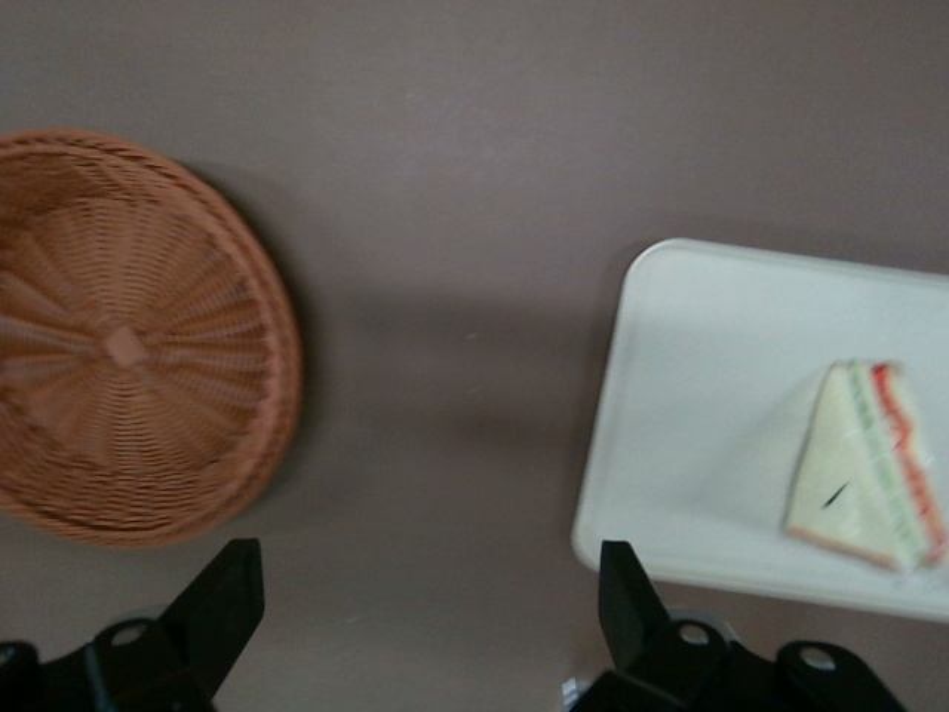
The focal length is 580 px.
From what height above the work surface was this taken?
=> Approximately 0.423 m
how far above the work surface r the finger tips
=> Approximately 0.279 m
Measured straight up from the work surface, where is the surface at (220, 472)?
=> Approximately 0.028 m
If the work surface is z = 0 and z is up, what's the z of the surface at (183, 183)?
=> Approximately 0.052 m
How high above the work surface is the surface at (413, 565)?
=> Approximately 0.000 m
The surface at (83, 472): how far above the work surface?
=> Approximately 0.021 m
